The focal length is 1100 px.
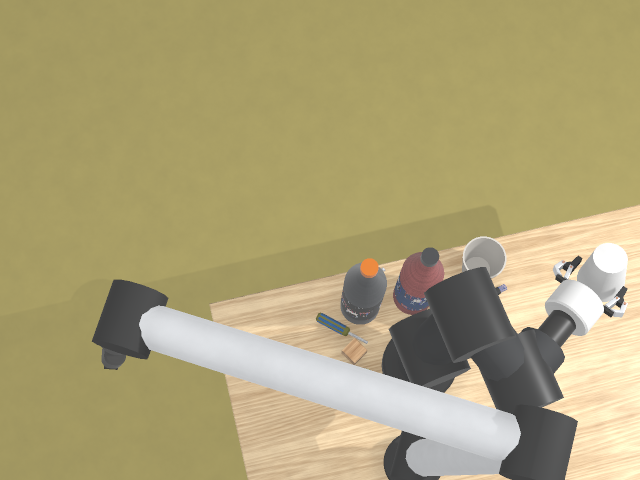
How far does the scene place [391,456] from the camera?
79.54 inches

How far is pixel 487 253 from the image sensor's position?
83.81 inches

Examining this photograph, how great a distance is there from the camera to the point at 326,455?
6.736 ft

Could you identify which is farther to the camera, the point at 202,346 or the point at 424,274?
the point at 424,274

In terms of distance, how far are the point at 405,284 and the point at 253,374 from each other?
0.538 meters

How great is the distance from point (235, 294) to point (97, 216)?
43.3cm

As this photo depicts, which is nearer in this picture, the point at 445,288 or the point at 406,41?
the point at 445,288

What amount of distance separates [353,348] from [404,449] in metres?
0.237

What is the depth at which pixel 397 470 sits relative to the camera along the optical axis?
191.4cm

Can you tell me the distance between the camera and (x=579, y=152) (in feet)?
10.020

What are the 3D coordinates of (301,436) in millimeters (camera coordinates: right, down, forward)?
(-35, 367, 2062)

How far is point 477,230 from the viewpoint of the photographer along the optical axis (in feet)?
9.803

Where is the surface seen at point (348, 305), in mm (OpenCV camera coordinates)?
(52, 119, 2008)

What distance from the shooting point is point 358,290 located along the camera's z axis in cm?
191.7

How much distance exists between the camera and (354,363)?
207.4 cm

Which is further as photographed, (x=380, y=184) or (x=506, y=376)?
(x=380, y=184)

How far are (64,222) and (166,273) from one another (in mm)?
312
